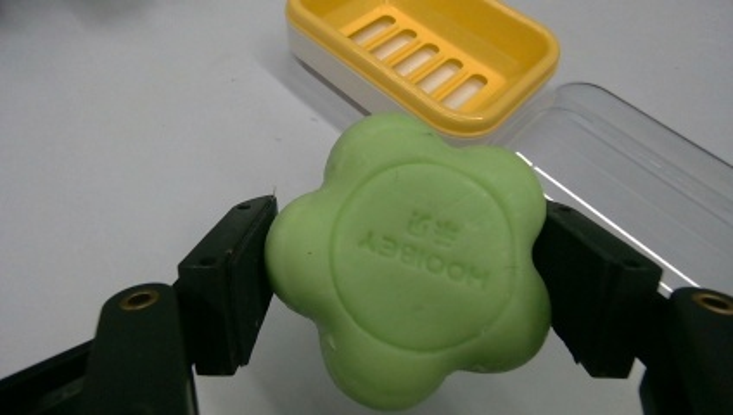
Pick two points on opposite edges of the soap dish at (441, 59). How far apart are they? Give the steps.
True span ≈ 12.0 cm
Edge pixels: (315, 69), (554, 69)
Span in pixels = 554 − 315 = 239 px
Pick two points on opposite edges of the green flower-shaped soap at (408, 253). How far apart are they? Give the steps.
True span ≈ 6.0 cm
Edge pixels: (282, 300), (545, 204)
Span in pixels = √((545 − 282)² + (300 − 204)²) = 280 px
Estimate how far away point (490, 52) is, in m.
0.215
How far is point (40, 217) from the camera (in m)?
0.161
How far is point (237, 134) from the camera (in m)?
0.191
